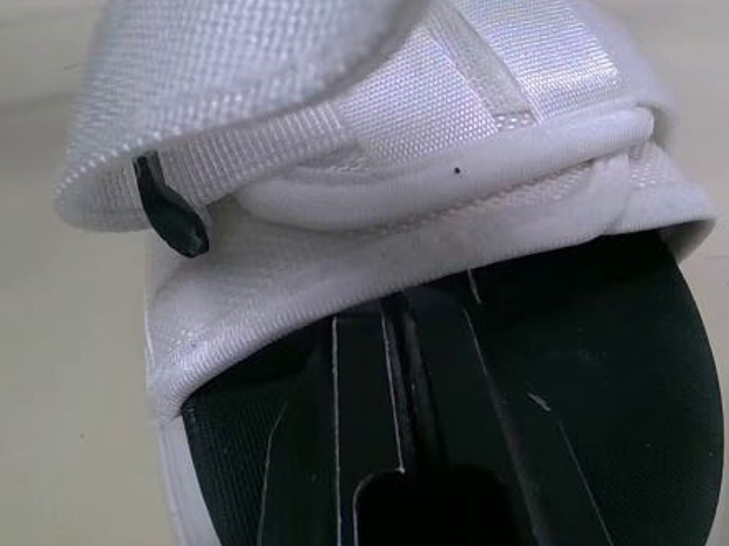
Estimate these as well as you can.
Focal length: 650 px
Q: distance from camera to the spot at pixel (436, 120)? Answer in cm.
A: 9.1 centimeters
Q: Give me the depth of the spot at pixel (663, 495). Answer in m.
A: 0.093 meters
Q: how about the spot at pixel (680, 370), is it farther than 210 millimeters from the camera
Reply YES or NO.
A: NO
